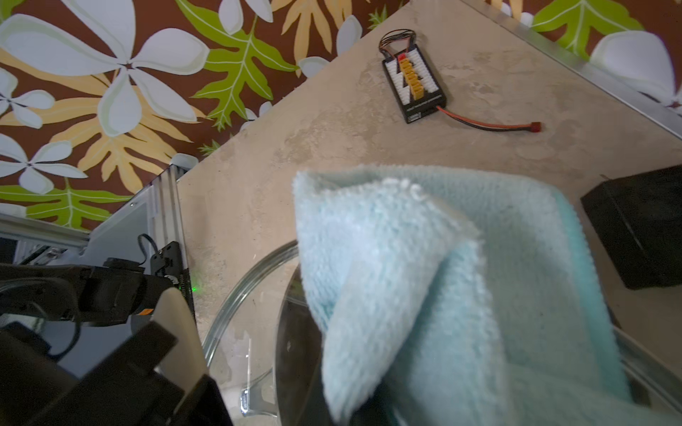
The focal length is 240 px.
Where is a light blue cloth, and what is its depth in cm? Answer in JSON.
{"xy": [443, 276], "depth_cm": 5.8}
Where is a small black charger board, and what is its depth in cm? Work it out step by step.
Position in the image: (412, 84)
Endpoints: (393, 91), (432, 74)
Apparent size = sqrt((432 - 393)^2 + (91 - 74)^2) = 43 px
Real size ≈ 6.9 cm
Distance = focal length * real size / apparent size = 240 * 6.9 / 43 = 38.5 cm
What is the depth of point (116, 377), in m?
0.075
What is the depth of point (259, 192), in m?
0.473
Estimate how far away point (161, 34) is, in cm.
41.0
